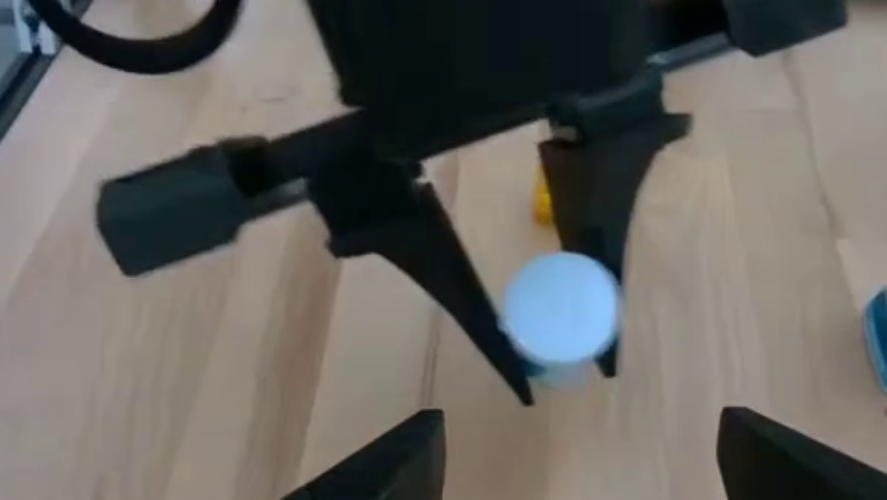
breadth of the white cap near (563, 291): 2.6cm.
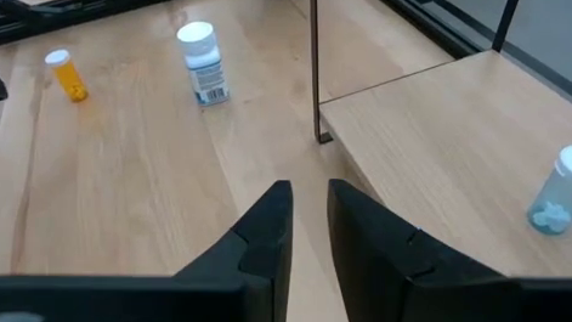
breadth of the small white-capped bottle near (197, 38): 3.6cm.
